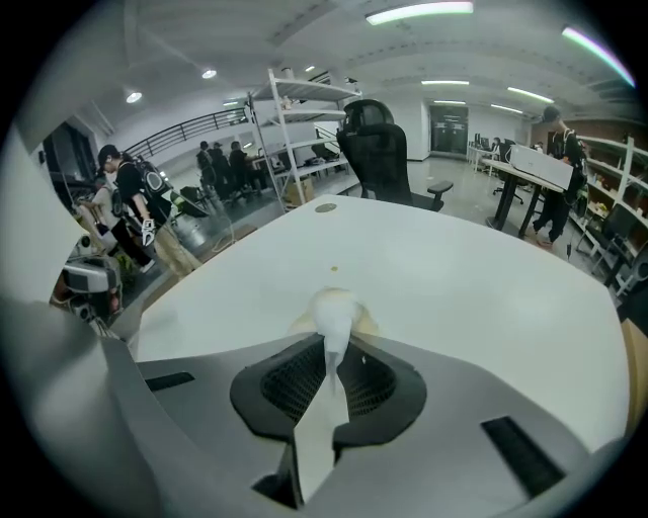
What's the distance from my viewpoint to the spot at (250, 164)? Say it as you would aloud. -> Nine feet
The spot at (339, 175) from the spot at (250, 164), distance? Say it as you would aloud. -> Seven feet
Let me know the depth of the spot at (461, 179). Say it as you would aloud. -> Nine feet
